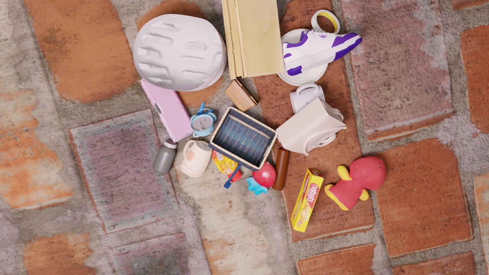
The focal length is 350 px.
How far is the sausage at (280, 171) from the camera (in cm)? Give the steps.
Opposite edges: (284, 148), (277, 190)
Physical size: about 14.7 cm
Apparent size = sqrt((284 - 277)^2 + (190 - 148)^2) = 43 px
Depth = focal length * physical size / apparent size = 350 * 14.7 / 43 = 119.7 cm
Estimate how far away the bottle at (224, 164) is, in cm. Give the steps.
Opposite edges: (212, 151), (240, 178)
Physical size: about 13.5 cm
Apparent size = sqrt((240 - 212)^2 + (178 - 151)^2) = 39 px
Depth = focal length * physical size / apparent size = 350 * 13.5 / 39 = 121.2 cm
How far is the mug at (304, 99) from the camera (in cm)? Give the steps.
Opposite edges: (291, 102), (322, 89)
Physical size: about 10.8 cm
Apparent size = sqrt((322 - 291)^2 + (102 - 89)^2) = 34 px
Depth = focal length * physical size / apparent size = 350 * 10.8 / 34 = 111.2 cm
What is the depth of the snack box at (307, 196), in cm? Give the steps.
Opposite edges: (316, 170), (295, 230)
Physical size: about 21.7 cm
Apparent size = sqrt((316 - 295)^2 + (230 - 170)^2) = 64 px
Depth = focal length * physical size / apparent size = 350 * 21.7 / 64 = 118.7 cm
